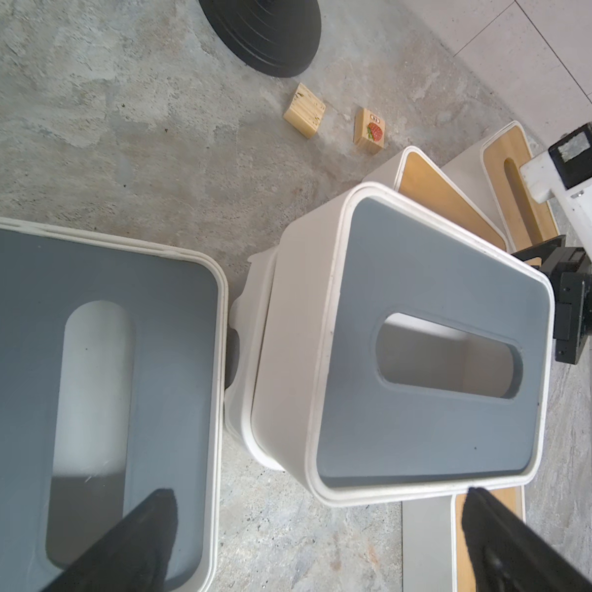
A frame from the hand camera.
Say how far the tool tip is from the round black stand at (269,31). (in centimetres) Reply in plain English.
The distance from the fingertips to the round black stand is 32.6 centimeters.
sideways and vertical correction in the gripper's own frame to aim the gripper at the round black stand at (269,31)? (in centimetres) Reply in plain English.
Aligning the claw with the round black stand at (269,31) in gripper coordinates takes 4.5 centimeters to the left and 15.8 centimeters up.
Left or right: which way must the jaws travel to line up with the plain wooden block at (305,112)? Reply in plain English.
Horizontally, the plain wooden block at (305,112) is offset from the gripper to the left.
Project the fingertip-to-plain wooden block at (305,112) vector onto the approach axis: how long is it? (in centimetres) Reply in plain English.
Ignoring sideways offset, the plain wooden block at (305,112) is ahead of the fingertips along the approach axis by 26.9 centimeters.
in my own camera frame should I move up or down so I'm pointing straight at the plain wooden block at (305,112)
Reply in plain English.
In the gripper's camera frame, the direction toward the plain wooden block at (305,112) is up.
